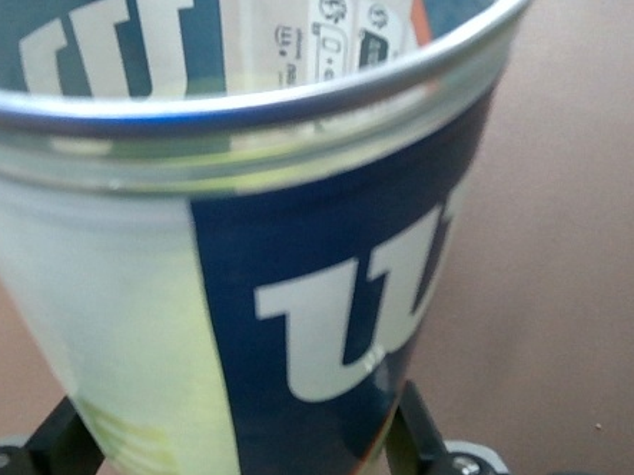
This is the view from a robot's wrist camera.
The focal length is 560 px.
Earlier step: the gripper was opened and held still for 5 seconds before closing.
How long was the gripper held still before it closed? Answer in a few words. 5 seconds
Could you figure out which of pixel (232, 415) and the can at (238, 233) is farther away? Pixel (232, 415).
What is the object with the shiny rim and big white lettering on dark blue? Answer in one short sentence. It is a clear cylindrical can with a printed label.
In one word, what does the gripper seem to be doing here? Grasping
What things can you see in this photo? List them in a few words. Labelled clear can, black gripper fingers, brownish surface
